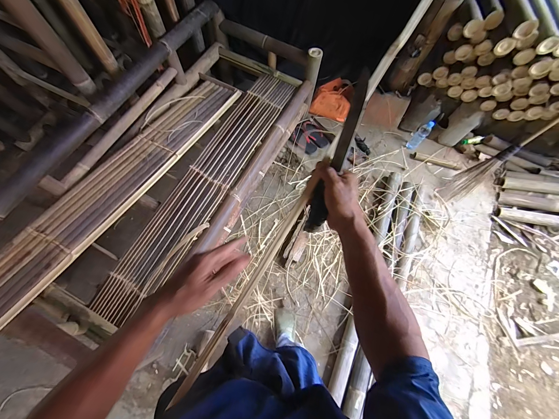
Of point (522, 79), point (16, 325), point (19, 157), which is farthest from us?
point (19, 157)

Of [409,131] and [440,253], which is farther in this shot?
[409,131]

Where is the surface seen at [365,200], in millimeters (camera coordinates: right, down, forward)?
(522, -52, 1463)

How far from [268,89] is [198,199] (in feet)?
2.302

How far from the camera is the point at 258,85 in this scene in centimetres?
130.9

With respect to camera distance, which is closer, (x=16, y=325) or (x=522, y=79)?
(x=16, y=325)

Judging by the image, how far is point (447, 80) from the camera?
4.119 feet

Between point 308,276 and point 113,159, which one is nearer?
point 113,159

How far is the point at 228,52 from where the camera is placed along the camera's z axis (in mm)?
1378

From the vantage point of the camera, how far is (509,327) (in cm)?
127.3

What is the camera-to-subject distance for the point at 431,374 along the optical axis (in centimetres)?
30.0

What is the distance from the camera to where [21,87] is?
1232 millimetres

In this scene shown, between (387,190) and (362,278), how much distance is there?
1.175 meters

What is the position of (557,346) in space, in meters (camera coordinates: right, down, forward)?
(1.426, 0.700, 1.238)

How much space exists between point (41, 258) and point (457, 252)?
1954 mm

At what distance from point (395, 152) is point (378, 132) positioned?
17.6 centimetres

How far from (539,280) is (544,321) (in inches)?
8.69

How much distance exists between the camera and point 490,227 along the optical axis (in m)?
1.454

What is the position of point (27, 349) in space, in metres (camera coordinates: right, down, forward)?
(-1.255, 0.698, 1.201)

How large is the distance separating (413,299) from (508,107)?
1090 millimetres

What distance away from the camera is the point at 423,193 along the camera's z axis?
1424 millimetres

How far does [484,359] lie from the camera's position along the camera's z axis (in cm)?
119.5

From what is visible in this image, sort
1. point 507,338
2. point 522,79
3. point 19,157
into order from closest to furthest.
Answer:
point 522,79, point 507,338, point 19,157
